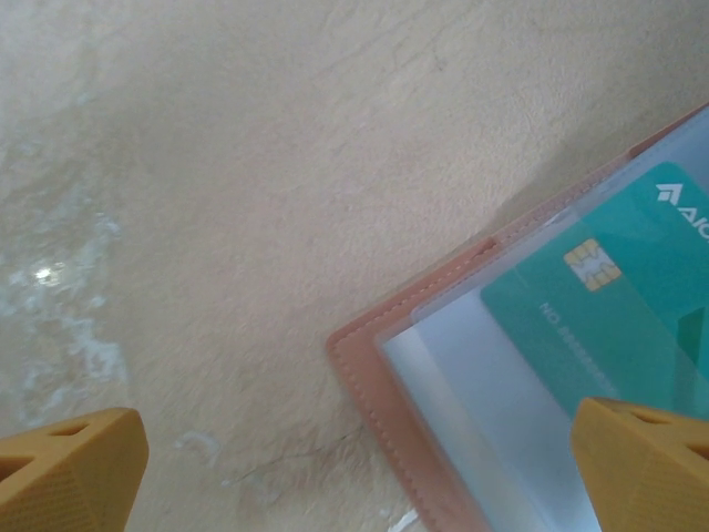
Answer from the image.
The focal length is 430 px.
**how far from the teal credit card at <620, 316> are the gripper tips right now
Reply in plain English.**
Measured from the fingertips, the teal credit card at <620, 316> is 2.9 in away.

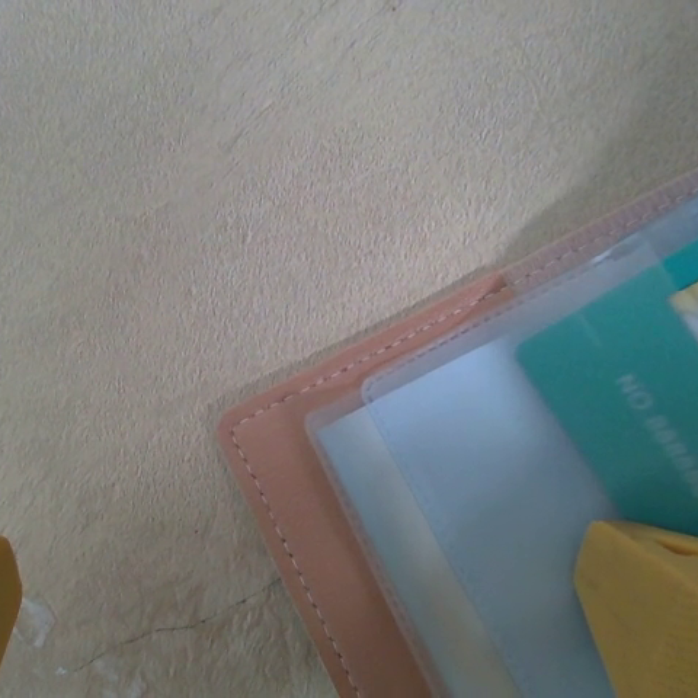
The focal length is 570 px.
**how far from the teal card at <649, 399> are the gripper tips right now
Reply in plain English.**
Measured from the fingertips, the teal card at <649, 399> is 2.4 in away.

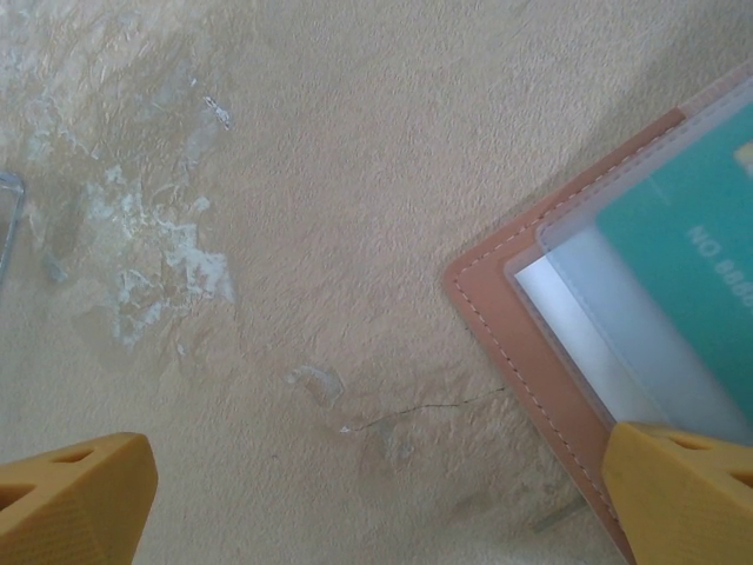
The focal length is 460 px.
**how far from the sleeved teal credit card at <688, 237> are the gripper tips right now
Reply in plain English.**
Measured from the fingertips, the sleeved teal credit card at <688, 237> is 2.9 in away.

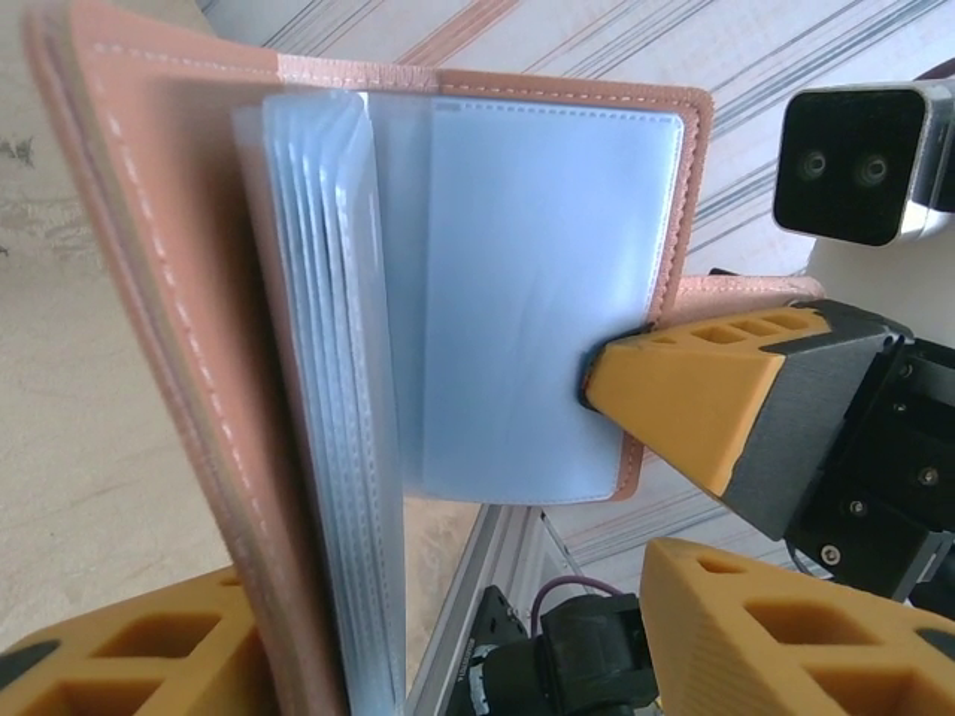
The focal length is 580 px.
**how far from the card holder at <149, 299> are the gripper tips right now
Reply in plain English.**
Measured from the fingertips, the card holder at <149, 299> is 2.7 in away.

